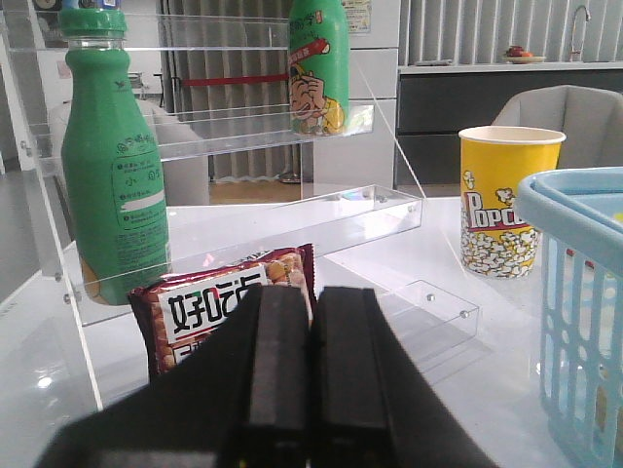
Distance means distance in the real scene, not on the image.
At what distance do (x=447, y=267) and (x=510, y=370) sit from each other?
0.22 m

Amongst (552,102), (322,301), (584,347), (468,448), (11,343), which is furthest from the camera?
(552,102)

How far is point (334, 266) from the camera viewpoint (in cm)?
65.4

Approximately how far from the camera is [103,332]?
0.51m

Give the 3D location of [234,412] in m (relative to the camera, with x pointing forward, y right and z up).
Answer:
(0.069, -0.011, -0.029)

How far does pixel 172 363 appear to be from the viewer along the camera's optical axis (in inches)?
12.75

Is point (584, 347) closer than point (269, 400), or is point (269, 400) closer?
point (269, 400)

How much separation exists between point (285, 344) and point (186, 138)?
0.36 m

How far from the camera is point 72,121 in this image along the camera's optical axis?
328 millimetres

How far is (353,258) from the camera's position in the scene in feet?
2.22

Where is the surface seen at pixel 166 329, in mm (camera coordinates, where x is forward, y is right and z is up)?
(322, -98, -78)

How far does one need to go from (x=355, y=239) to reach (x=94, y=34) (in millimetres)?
276

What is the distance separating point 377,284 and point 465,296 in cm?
10.7

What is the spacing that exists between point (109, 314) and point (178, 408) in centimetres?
30.6

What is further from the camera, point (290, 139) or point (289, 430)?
point (290, 139)

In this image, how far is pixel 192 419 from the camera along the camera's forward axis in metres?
0.07

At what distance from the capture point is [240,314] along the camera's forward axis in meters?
0.10

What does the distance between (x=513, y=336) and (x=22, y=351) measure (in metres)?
0.49

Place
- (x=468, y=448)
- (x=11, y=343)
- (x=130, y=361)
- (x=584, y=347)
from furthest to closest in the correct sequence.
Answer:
(x=11, y=343)
(x=130, y=361)
(x=584, y=347)
(x=468, y=448)

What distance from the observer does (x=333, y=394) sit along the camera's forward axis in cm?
7.5

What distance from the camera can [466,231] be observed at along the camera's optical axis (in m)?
0.62

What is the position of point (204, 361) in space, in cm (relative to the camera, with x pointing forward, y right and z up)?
(8.3, -1.8, -2.6)

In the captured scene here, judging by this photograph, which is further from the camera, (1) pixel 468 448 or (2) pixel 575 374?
(2) pixel 575 374
